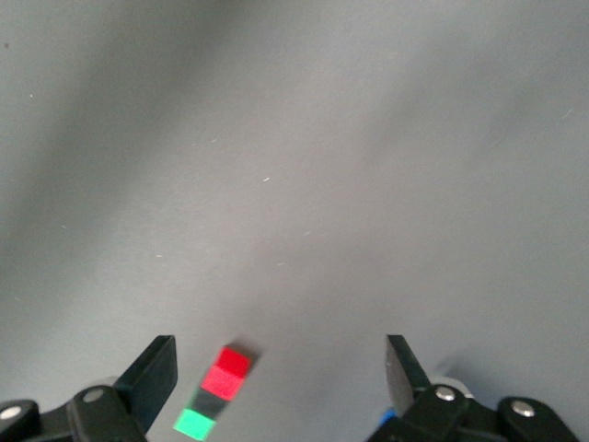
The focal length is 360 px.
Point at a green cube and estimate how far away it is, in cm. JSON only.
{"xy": [193, 424], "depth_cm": 39.6}
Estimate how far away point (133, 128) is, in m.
0.35
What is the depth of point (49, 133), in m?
0.35
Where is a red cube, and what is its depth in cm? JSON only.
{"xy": [224, 381], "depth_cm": 38.0}
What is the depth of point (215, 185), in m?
0.36
